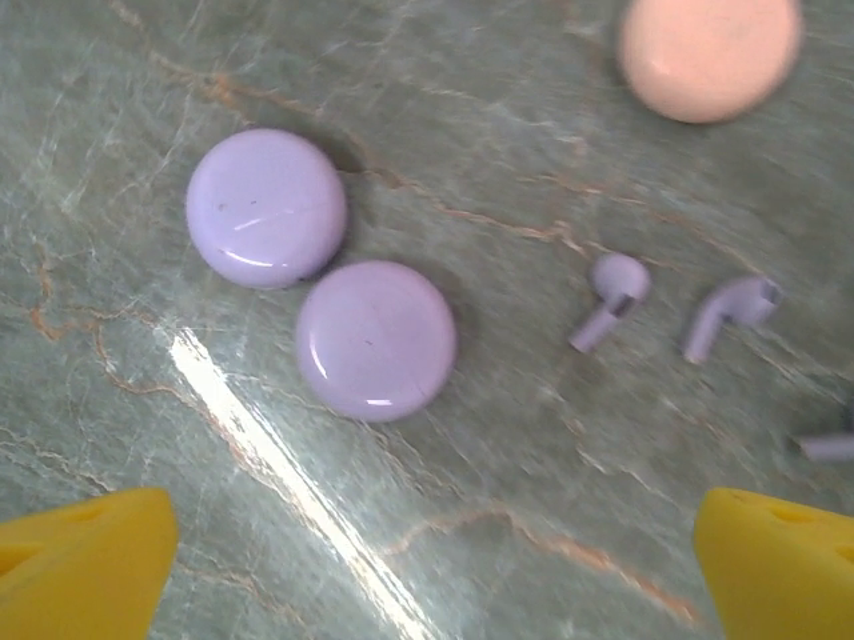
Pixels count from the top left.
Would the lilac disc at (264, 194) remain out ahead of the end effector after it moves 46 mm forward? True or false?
True.
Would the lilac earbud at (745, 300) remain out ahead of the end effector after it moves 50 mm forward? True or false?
True.
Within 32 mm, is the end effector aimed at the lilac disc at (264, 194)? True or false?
False.
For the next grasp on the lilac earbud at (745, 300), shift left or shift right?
Right.
